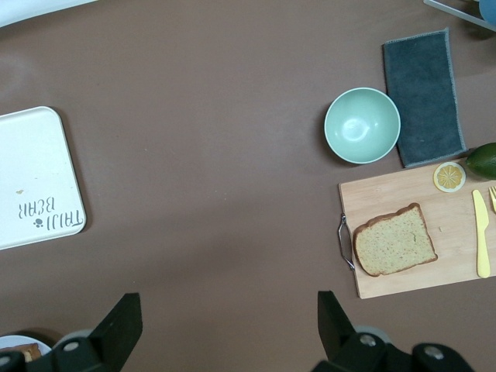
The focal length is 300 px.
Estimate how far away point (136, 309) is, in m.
0.143
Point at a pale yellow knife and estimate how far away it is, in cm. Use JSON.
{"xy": [481, 211], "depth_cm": 57.1}
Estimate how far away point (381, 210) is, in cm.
58.1
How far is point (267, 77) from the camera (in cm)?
57.9
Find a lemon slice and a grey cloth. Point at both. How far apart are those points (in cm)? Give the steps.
Lemon slice: at (450, 176), depth ≈ 56.6 cm
Grey cloth: at (417, 61), depth ≈ 56.1 cm
Gap across the image ≈ 22.6 cm
Depth gap = 56.6 − 56.1 = 0.5 cm
Total distance = √(gap across the image² + depth gap²) = √(22.6² + 0.5²) = 22.6 cm
